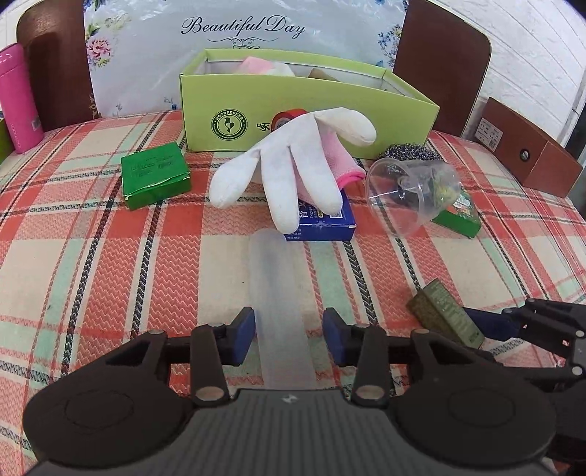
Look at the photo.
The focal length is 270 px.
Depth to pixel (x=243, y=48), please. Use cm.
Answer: 31.0 centimetres.
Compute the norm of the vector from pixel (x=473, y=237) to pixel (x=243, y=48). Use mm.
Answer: 388 millimetres.
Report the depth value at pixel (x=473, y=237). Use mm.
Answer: 247 millimetres.
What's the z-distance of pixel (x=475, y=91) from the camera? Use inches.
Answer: 14.9 inches.
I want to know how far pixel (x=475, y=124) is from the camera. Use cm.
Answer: 45.0 centimetres.
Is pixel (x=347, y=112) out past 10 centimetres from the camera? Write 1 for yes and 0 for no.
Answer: 1
